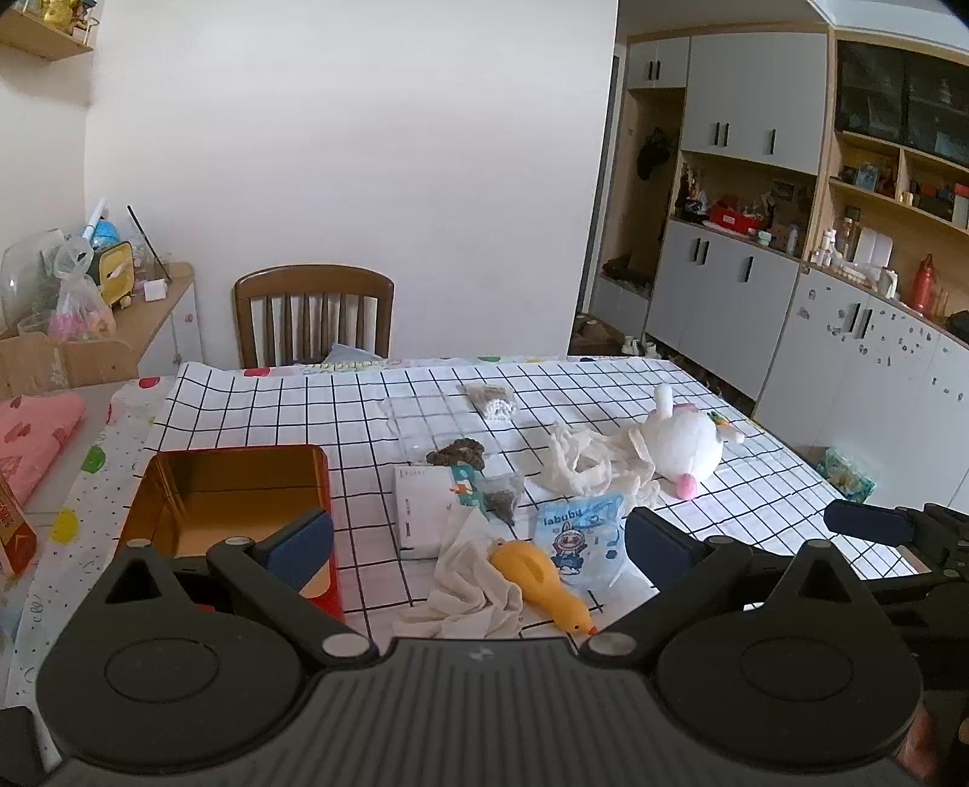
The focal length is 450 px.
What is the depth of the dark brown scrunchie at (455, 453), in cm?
51.7
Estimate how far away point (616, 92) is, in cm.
257.8
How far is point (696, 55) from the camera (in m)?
1.90
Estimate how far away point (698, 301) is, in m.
2.40
